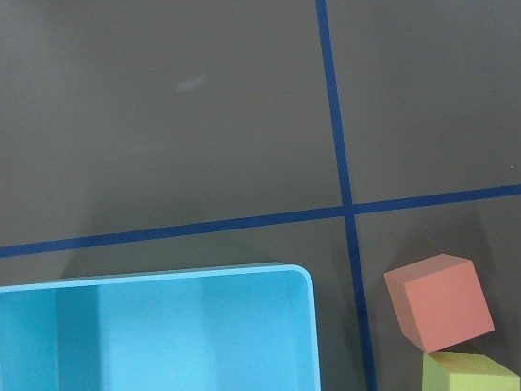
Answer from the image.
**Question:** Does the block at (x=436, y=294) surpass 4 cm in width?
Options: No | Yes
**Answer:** Yes

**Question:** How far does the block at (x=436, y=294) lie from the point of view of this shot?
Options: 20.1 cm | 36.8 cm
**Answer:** 36.8 cm

